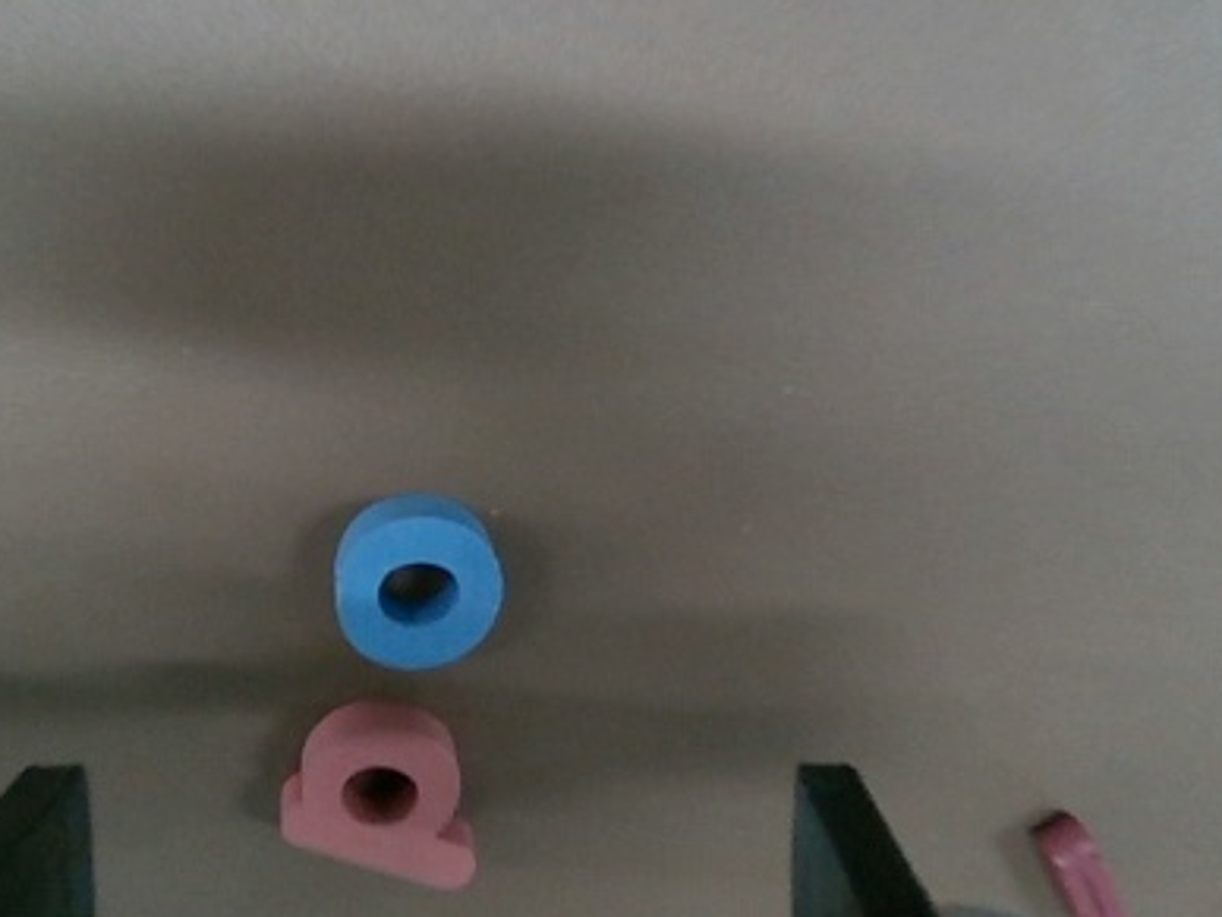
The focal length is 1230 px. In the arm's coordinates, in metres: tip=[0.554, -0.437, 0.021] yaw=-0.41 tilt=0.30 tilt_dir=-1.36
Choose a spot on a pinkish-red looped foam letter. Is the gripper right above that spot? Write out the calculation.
Pinkish-red looped foam letter: at (385, 795)
Where the gripper would land: (421, 671)
Error right in the image ≈ -0.007 m
Error up in the image ≈ -0.022 m
Image right, in the arm's axes = (cos(yaw), sin(yaw)) = (cos(-0.41), sin(-0.41)) = (0.917, -0.399)
Image up, in the arm's axes = (-sin(yaw), cos(yaw)) = (0.399, 0.917)
Move = error right * image right + error up * image up = -0.007 * (0.917, -0.399) + (-0.022) * (0.399, 0.917) = (-0.015, -0.017) m
Goal = tip + move = (0.554, -0.437) + (-0.015, -0.017) = (0.539, -0.454) m
Length of the move = sqrt((-0.015)^2 + (-0.017)^2) = 0.023 m
Lined up (within 0.02 m)? 0.023 >= 0.02, so no
